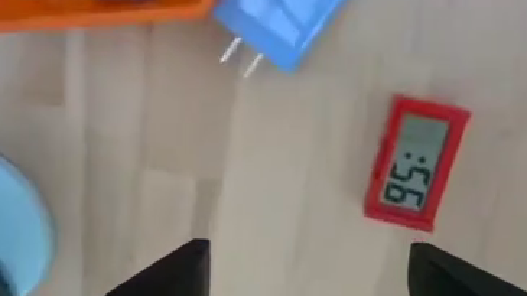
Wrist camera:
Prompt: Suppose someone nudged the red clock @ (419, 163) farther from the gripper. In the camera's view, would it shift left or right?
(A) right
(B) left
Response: A

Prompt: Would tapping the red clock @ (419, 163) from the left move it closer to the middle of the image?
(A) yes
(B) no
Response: B

